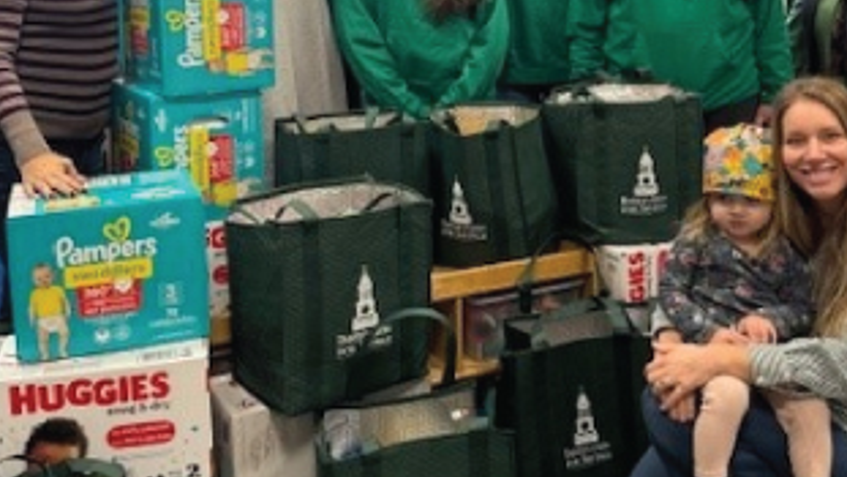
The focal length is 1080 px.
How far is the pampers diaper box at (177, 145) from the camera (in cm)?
202.1
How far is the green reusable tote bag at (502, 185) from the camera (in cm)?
211.5
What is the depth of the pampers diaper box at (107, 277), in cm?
162.3
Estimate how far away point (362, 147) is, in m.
2.11
